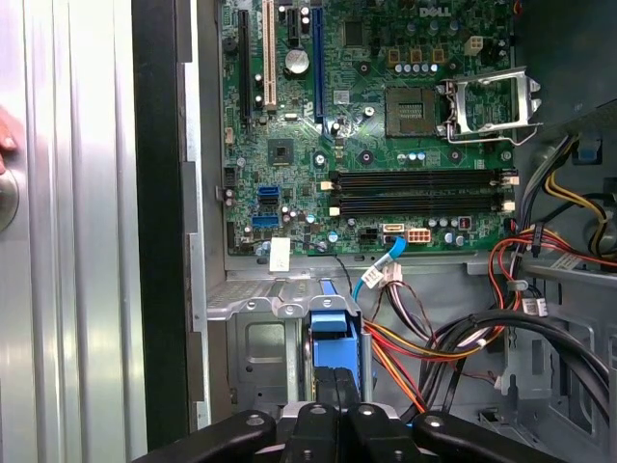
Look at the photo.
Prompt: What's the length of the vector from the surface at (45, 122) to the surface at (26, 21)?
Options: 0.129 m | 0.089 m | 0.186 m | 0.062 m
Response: 0.089 m

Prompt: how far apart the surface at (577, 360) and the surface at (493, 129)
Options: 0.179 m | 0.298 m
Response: 0.179 m

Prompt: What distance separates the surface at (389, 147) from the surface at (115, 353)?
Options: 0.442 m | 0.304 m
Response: 0.304 m

